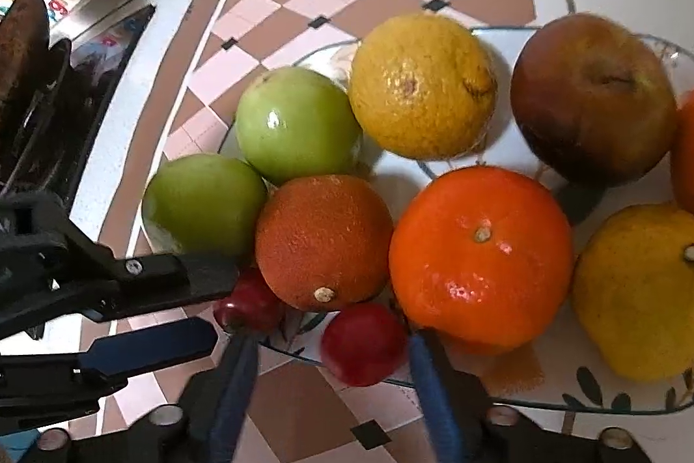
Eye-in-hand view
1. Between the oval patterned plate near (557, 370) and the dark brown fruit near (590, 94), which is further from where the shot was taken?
The oval patterned plate sits farther back.
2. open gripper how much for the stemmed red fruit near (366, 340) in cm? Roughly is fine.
The stemmed red fruit near (366, 340): about 3 centimeters.
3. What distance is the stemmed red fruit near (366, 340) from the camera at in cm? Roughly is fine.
Approximately 13 centimeters.
